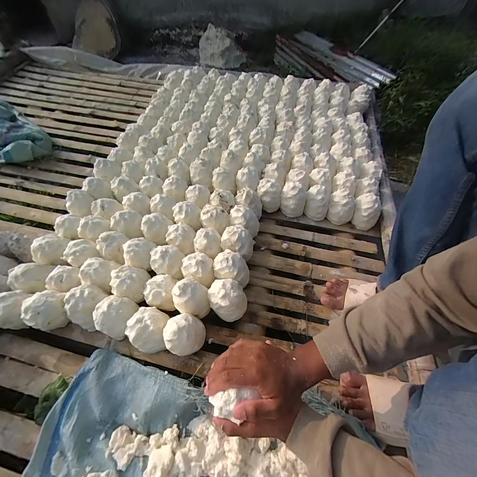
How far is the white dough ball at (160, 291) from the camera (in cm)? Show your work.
Endpoints: (162, 274), (163, 310)
Actual span ≈ 9.1 cm
Span in pixels = √((163 − 162)² + (310 − 274)²) = 36 px
Focal length ≈ 220 px
Distance = focal length × actual span / span in pixels = 220 × 9.1 / 36 = 55.6 cm
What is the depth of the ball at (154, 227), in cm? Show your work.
Endpoints: (159, 213), (150, 241)
Actual span ≈ 8.6 cm
Span in pixels = √((159 − 150)² + (241 − 213)²) = 29 px
Distance = focal length × actual span / span in pixels = 220 × 8.6 / 29 = 65.2 cm
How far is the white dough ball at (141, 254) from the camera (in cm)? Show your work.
Endpoints: (122, 246), (156, 246)
Actual span ≈ 9.0 cm
Span in pixels = 156 − 122 = 34 px
Distance = focal length × actual span / span in pixels = 220 × 9.0 / 34 = 58.2 cm
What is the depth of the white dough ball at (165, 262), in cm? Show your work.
Endpoints: (150, 256), (185, 256)
Actual span ≈ 9.1 cm
Span in pixels = 185 − 150 = 35 px
Distance = focal length × actual span / span in pixels = 220 × 9.1 / 35 = 57.2 cm
